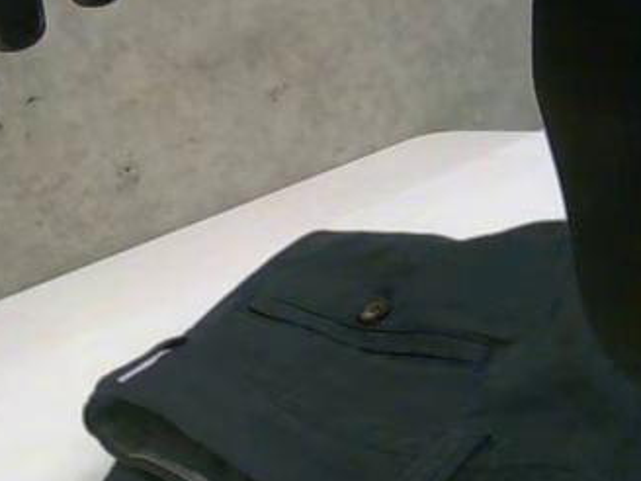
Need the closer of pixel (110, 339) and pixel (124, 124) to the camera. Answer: pixel (110, 339)
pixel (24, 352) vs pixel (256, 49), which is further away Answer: pixel (256, 49)
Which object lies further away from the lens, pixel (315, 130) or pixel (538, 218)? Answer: pixel (315, 130)
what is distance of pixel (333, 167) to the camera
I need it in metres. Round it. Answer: 0.94
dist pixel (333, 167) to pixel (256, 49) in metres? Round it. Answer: 0.17
